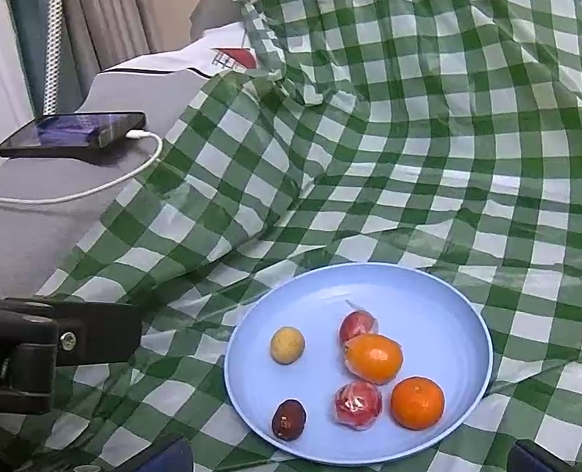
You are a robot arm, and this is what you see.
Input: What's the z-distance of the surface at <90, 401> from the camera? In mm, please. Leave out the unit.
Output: 344
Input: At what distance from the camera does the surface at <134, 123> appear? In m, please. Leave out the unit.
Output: 0.445
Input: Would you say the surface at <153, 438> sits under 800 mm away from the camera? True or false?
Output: True
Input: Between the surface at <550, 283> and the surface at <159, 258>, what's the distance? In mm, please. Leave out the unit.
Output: 341
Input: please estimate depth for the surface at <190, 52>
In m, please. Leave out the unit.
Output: 0.615
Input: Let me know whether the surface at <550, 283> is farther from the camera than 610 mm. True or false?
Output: False
